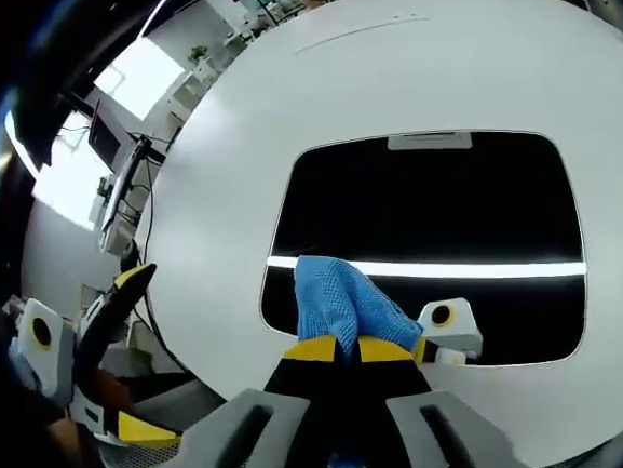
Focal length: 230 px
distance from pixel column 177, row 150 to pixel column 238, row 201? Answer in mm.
Approximately 420 millimetres
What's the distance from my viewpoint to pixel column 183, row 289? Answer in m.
Approximately 0.253 metres
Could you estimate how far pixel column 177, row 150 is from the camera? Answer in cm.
Approximately 49.9 centimetres
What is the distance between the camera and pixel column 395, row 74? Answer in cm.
Approximately 19.4 centimetres
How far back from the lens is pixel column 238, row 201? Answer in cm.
Approximately 24.2 centimetres
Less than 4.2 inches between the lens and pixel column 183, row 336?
No
